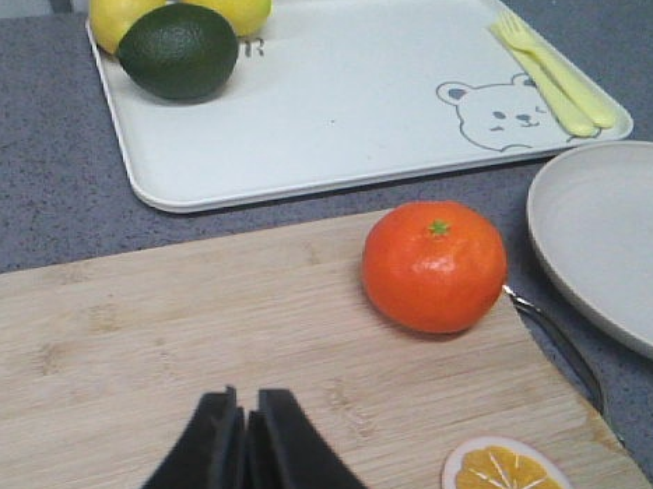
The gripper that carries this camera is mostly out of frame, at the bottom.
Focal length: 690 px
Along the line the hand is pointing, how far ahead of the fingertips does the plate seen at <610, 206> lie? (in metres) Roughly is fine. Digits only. 0.34
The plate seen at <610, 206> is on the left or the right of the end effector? right
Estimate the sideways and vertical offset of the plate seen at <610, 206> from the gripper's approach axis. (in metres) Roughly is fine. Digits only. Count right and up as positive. (0.24, -0.04)
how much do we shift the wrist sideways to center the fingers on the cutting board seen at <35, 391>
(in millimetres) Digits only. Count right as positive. -93
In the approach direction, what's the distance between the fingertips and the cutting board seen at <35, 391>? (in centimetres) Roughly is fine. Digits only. 18
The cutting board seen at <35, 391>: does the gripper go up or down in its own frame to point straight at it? down
